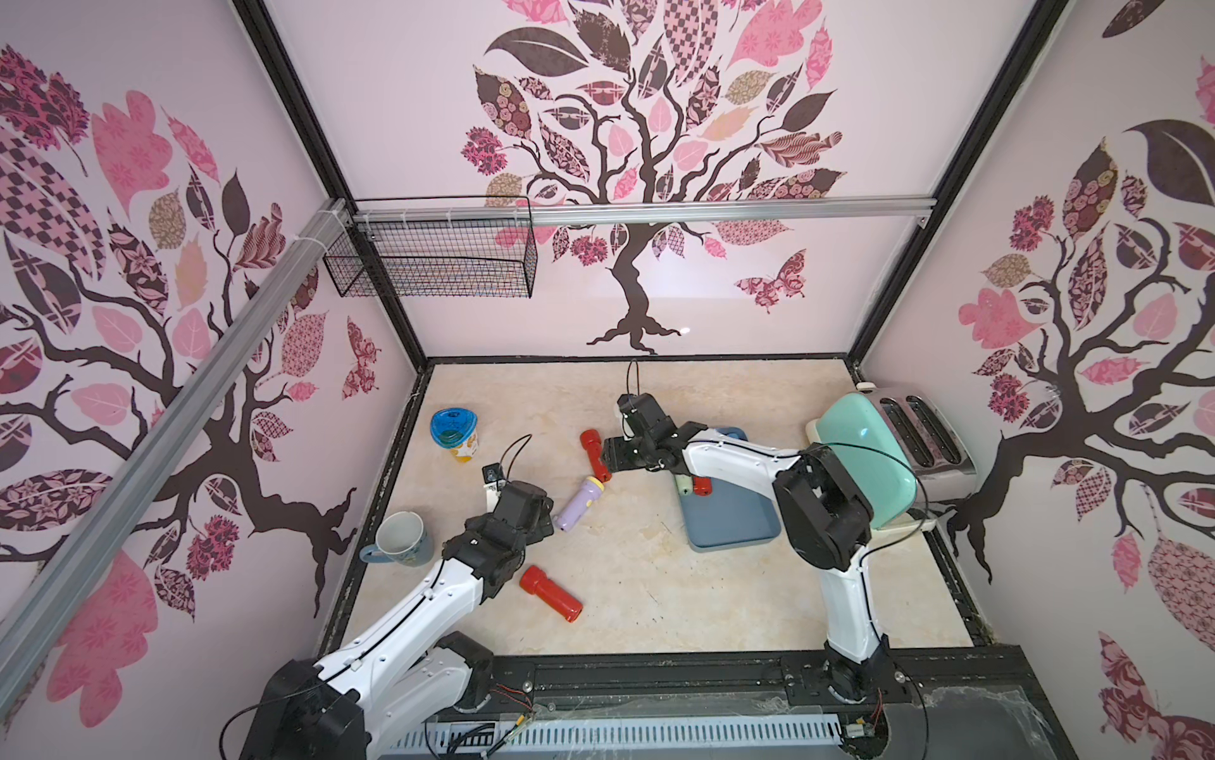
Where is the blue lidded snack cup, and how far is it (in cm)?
(453, 428), 96.1 cm
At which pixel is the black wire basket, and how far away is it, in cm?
(366, 259), 97.6 cm
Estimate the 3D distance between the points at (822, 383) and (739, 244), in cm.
42.5
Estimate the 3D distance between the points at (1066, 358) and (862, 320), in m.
0.53
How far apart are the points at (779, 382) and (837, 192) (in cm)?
45.7
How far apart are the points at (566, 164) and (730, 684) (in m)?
0.98
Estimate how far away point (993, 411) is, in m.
0.83
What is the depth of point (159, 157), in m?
0.56
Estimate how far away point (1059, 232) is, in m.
0.71
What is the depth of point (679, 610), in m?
0.83
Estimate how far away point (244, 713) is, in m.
0.40
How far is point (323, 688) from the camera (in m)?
0.42
